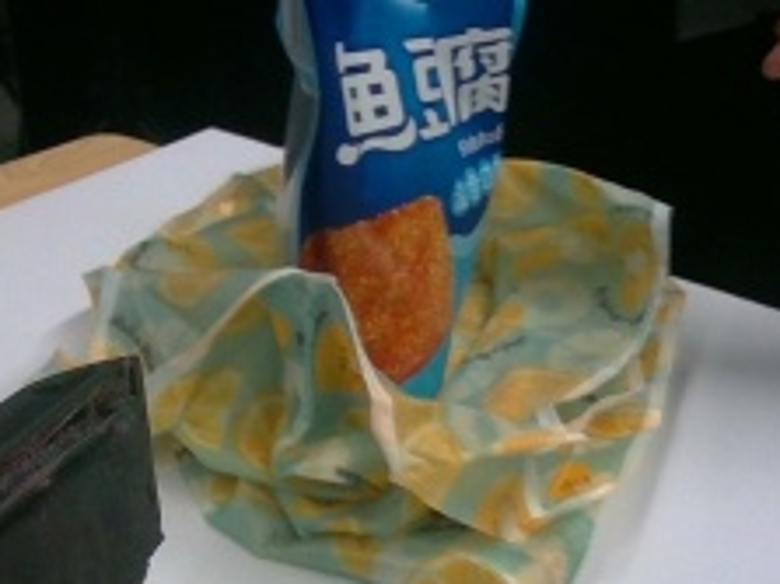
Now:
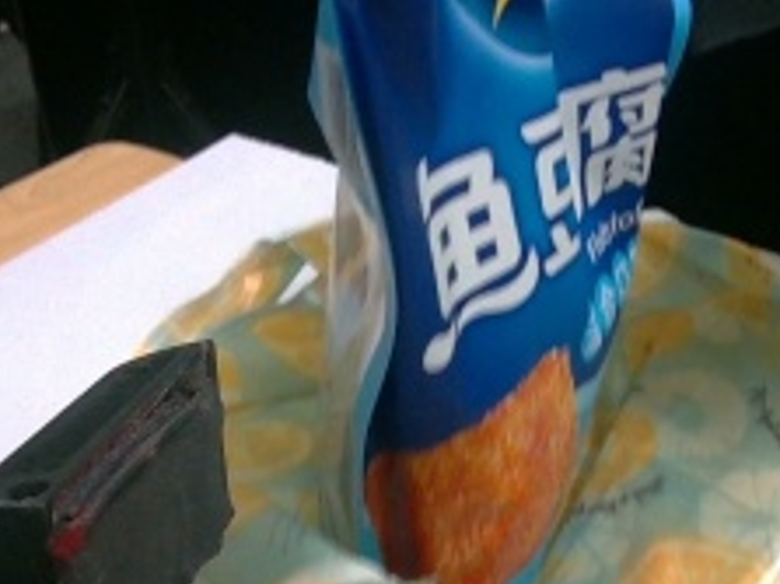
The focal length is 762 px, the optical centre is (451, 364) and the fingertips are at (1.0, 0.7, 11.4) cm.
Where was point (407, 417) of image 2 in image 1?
[328, 195]
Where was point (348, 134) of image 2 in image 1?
[299, 32]
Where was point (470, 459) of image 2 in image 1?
[369, 245]
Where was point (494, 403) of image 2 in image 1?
[385, 210]
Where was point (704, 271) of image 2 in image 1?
[559, 196]
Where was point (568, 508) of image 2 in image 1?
[456, 362]
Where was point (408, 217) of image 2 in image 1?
[331, 72]
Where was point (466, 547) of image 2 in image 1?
[371, 327]
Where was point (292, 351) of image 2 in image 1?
[257, 248]
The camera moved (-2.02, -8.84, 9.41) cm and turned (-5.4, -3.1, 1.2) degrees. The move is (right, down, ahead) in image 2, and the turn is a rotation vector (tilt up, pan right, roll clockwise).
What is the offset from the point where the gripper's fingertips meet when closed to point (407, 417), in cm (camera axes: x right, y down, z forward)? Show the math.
In image 1: (328, 195)
Lens distortion: small
With the camera's turn undone = (328, 195) rotated by (5.4, 3.1, -1.2) degrees = (363, 122)
Parallax in y = 122 - 417 = -295 px
Pixels from centre = 122 - 364 = -242 px
Depth = (focal length · move down - pixels from centre · move ahead) / parallax = (762 · (-8.84) - (-242) · 9.41) / (-295) = (-6736.08 - (-2277.22)) / (-295) = -4458.86 / (-295) = 15.1 cm
Right of the camera = (x - centre x) · depth / focal length = (407 - 451) · 15.1 / 762 = -0.9 cm
Down from the camera = (y - centre y) · depth / focal length = (417 - 364) · 15.1 / 762 = 1.1 cm
From the fingertips = (right, down, depth) - fingertips = (-0.9, 1.1, 15.1) - (1.0, 0.7, 11.4) = (-1.9, 0.4, 3.7) cm
Between the fingers? no
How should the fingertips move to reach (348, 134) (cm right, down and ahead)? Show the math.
In image 1: (299, 32)
Lens distortion: small
With the camera's turn undone = (299, 32) rotated by (5.4, 3.1, -1.2) degrees = (327, -51)
Parallax in y = -51 - 134 = -185 px
Pixels from centre = -51 - 364 = -415 px
Depth = (focal length · move down - pixels from centre · move ahead) / parallax = (762 · (-8.84) - (-415) · 9.41) / (-185) = (-6736.08 - (-3905.15)) / (-185) = -2830.93 / (-185) = 15.3 cm
Right of the camera = (x - centre x) · depth / focal length = (348 - 451) · 15.3 / 762 = -2.1 cm
Down from the camera = (y - centre y) · depth / focal length = (134 - 364) · 15.3 / 762 = -4.6 cm
From the fingertips = (right, down, depth) - fingertips = (-2.1, -4.6, 15.3) - (1.0, 0.7, 11.4) = (-3.1, -5.3, 3.9) cm
Between the fingers? no
